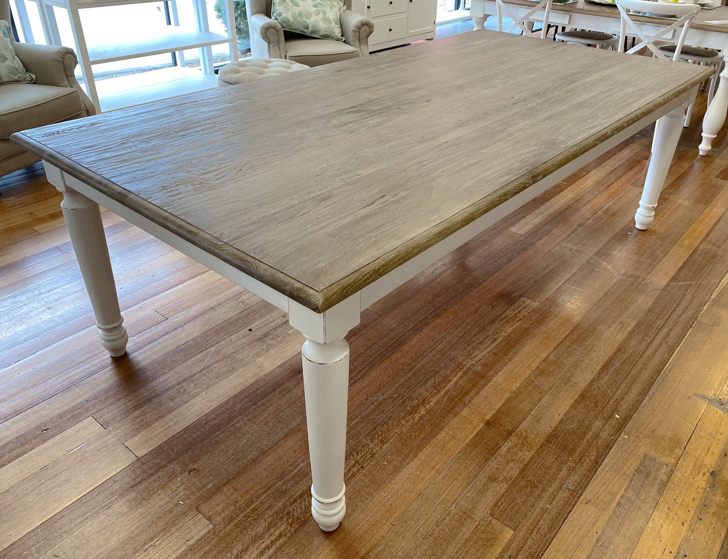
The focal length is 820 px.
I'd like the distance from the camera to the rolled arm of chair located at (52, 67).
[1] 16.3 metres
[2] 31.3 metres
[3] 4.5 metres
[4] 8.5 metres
[3]
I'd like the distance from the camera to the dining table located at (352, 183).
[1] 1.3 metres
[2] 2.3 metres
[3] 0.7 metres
[2]
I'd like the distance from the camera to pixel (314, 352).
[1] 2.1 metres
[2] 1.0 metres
[1]
